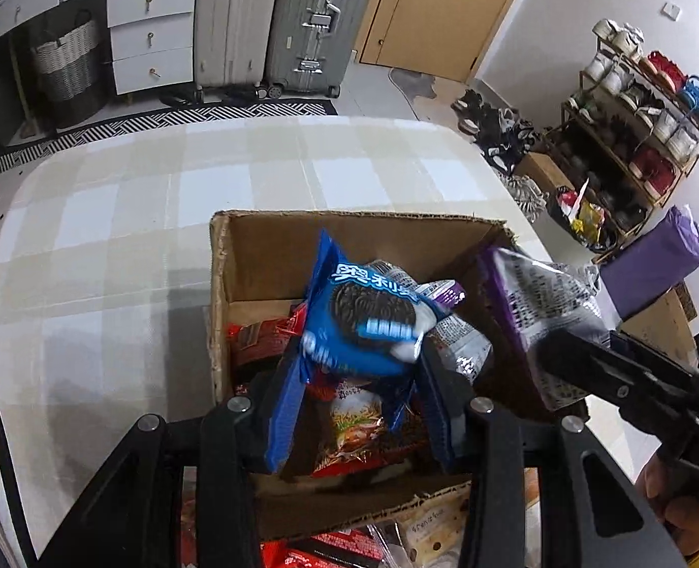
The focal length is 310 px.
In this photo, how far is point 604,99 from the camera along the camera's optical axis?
1.031 metres

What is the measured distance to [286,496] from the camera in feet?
0.625

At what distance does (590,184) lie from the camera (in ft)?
4.023

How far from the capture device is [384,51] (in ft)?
5.477

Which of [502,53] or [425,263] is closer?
[425,263]

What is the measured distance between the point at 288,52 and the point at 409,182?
114.9cm

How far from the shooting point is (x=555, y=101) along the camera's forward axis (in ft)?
4.678

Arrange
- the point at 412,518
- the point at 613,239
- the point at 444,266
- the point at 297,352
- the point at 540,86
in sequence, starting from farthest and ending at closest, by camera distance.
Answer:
1. the point at 540,86
2. the point at 613,239
3. the point at 444,266
4. the point at 412,518
5. the point at 297,352

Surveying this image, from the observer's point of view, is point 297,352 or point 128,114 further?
point 128,114

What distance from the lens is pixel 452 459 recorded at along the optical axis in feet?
0.208

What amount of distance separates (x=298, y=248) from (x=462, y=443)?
0.169 meters

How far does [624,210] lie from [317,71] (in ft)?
5.560

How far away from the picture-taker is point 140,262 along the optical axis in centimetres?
25.4

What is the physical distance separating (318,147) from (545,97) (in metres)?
2.026

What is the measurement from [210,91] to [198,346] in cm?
147.5

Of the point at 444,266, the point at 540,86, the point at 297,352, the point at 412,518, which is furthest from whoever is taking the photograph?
the point at 540,86

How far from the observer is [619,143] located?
1.006 m

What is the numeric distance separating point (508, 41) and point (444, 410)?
262.4 cm

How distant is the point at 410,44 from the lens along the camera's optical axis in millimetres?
1637

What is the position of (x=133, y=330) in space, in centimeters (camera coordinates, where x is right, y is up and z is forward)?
(-18.9, -4.4, 22.3)

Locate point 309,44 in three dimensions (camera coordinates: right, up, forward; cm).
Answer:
(-18.8, 102.1, 104.7)

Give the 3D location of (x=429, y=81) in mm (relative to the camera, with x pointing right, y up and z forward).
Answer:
(550, 1424, 1816)

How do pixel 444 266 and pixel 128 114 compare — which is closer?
pixel 444 266
